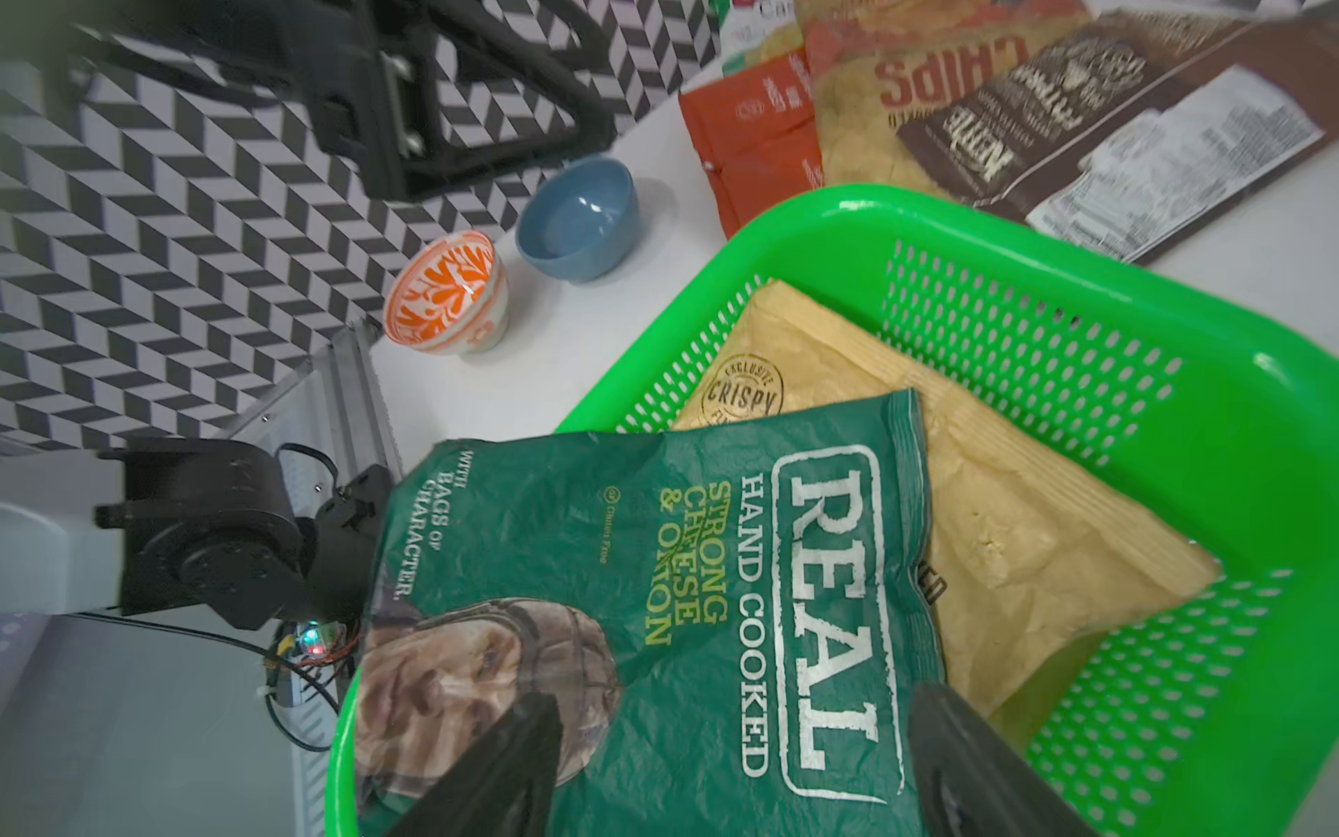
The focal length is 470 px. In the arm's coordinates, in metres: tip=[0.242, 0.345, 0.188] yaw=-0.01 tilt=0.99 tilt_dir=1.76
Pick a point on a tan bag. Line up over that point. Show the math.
Tan bag: at (1057, 562)
Going straight down, the gripper lands at: (794, 708)
Gap right in the image: about 0.100 m
Gap up in the image: about 0.043 m
Image right, in the arm's axes = (cos(yaw), sin(yaw)) = (cos(-0.01), sin(-0.01)) = (1.000, -0.010)
Image up, in the arm's axes = (-sin(yaw), cos(yaw)) = (0.010, 1.000)
Move = gap right * image right + gap up * image up = 0.100 * (1.000, -0.010) + 0.043 * (0.010, 1.000) = (0.100, 0.042) m
New position = tip + move = (0.242, 0.345) + (0.100, 0.042) = (0.342, 0.387) m
Length of the move = sqrt(0.100^2 + 0.042^2) = 0.108 m
Lined up before moving (within 0.02 m)? 0.108 >= 0.02, so no
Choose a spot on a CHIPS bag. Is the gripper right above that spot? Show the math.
CHIPS bag: at (676, 579)
Going straight down, the gripper lands at: (794, 708)
Gap right in the image: about -0.046 m
Gap up in the image: about 0.048 m
Image right, in the arm's axes = (cos(yaw), sin(yaw)) = (cos(-0.01), sin(-0.01)) = (1.000, -0.010)
Image up, in the arm's axes = (-sin(yaw), cos(yaw)) = (0.010, 1.000)
Move = gap right * image right + gap up * image up = -0.046 * (1.000, -0.010) + 0.048 * (0.010, 1.000) = (-0.046, 0.048) m
New position = tip + move = (0.242, 0.345) + (-0.046, 0.048) = (0.196, 0.393) m
Length of the move = sqrt((-0.046)^2 + 0.048^2) = 0.066 m
Lined up (within 0.02 m)? 0.066 >= 0.02, so no
